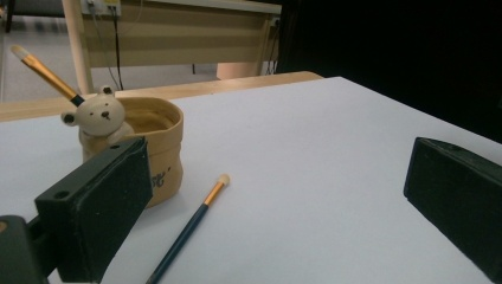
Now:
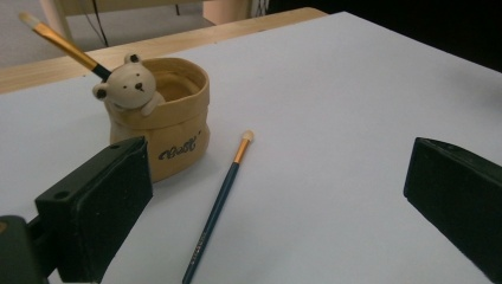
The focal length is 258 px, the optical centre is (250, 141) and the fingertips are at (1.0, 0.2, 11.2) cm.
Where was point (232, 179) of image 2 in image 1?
[198, 221]
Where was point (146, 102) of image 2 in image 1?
[112, 131]
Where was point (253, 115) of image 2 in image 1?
[234, 160]
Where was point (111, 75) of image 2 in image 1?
[83, 103]
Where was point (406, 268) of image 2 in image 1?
out of view
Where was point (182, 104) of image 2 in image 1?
[151, 137]
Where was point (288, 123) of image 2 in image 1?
[268, 170]
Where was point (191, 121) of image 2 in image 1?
[159, 155]
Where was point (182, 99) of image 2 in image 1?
[152, 133]
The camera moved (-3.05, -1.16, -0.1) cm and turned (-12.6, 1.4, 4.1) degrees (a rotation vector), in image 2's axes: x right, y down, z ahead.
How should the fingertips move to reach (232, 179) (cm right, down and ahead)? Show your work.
Same point in image 1: (198, 221)
Lens distortion: small
Corrected for the turn = (198, 221) rotated by (12.6, -1.4, -4.1) degrees = (197, 166)
Shift in x = 197 - 232 = -35 px
Pixels from centre = 197 - 250 = -53 px
Depth = (focal length * move right - pixels from centre * move ahead) / shift = (258 * (-3.05) - (-53) * (-0.1)) / (-35) = (-786.9 - 5.3) / (-35) = -792.2 / (-35) = 22.6 cm
Right of the camera = (x - centre x) * depth / focal length = (232 - 250) * 22.6 / 258 = -1.6 cm
Down from the camera = (y - centre y) * depth / focal length = (179 - 141) * 22.6 / 258 = 3.3 cm
Offset = (right, down, depth) - fingertips = (-1.6, 3.3, 22.6) - (1.0, 0.2, 11.2) = (-2.6, 3.1, 11.4) cm
Between the fingers? no
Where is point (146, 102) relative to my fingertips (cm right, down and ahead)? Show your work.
Same point in image 1: (112, 131)
Lens distortion: small
Corrected for the turn = (112, 131) rotated by (12.6, -1.4, -4.1) degrees = (97, 83)
Shift in x = 97 - 146 = -49 px
Pixels from centre = 97 - 250 = -153 px
Depth = (focal length * move right - pixels from centre * move ahead) / shift = (258 * (-3.05) - (-153) * (-0.1)) / (-49) = (-786.9 - 15.3) / (-49) = -802.2 / (-49) = 16.4 cm
Right of the camera = (x - centre x) * depth / focal length = (146 - 250) * 16.4 / 258 = -6.6 cm
Down from the camera = (y - centre y) * depth / focal length = (102 - 141) * 16.4 / 258 = -2.5 cm
Offset = (right, down, depth) - fingertips = (-6.6, -2.5, 16.4) - (1.0, 0.2, 11.2) = (-7.6, -2.7, 5.2) cm
Between the fingers? no
